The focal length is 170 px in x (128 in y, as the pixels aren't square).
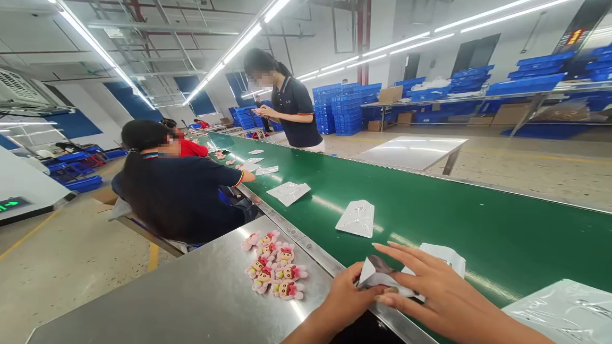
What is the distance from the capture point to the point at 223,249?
0.482 metres

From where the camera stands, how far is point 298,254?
0.433 metres

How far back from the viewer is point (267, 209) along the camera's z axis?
0.653 meters

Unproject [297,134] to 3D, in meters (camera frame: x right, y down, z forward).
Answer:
(-0.070, -0.367, 1.275)

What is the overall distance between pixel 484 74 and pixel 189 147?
5.342 m

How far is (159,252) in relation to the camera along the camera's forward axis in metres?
1.447

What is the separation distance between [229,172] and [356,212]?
1.890ft

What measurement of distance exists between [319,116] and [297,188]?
3.767 meters

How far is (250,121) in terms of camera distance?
14.924 ft

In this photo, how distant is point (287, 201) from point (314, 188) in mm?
651

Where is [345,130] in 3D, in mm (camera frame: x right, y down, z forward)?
(874, -1230, 3879)

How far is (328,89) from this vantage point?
3.567 m

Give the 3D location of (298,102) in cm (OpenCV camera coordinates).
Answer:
(-5.0, -58.1, 109.3)

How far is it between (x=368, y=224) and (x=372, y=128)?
4.168 m

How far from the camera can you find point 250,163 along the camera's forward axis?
1.175 m

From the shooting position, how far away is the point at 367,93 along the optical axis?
3913mm

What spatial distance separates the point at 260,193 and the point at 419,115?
4.500 m

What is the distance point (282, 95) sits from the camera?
1.145 m
